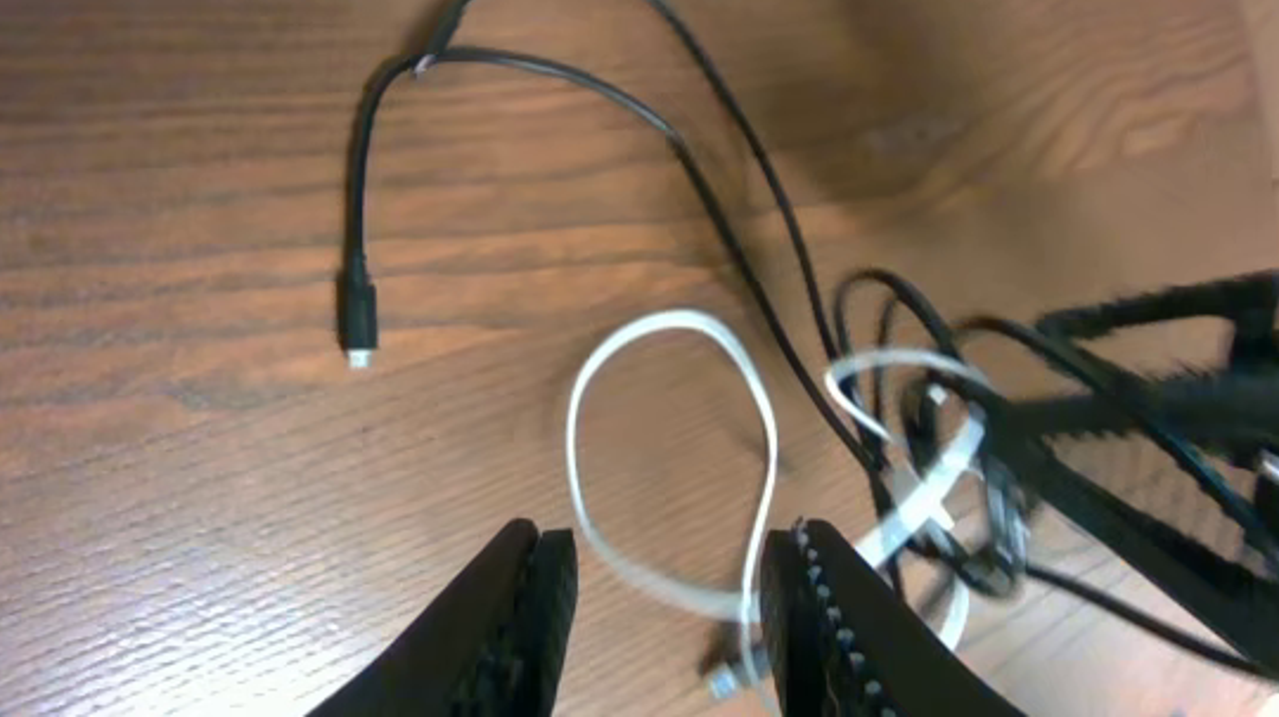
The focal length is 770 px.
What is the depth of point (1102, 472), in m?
0.19
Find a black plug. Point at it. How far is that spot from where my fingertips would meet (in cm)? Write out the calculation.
Where the fingertips would meet: at (663, 564), depth ≈ 9.5 cm
Black plug: at (358, 292), depth ≈ 24.4 cm
Forward = object depth − fingertip depth = 24.4 − 9.5 = 14.9 cm
Right of the fingertips ≈ -9.9 cm
Down from the fingertips ≈ -3.4 cm
Straight-line distance = √(forward² + right² + down²) = √(14.9² + (-9.9)² + (-3.4)²) = 18.2 cm
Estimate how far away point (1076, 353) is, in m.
0.27
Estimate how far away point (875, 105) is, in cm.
39.8
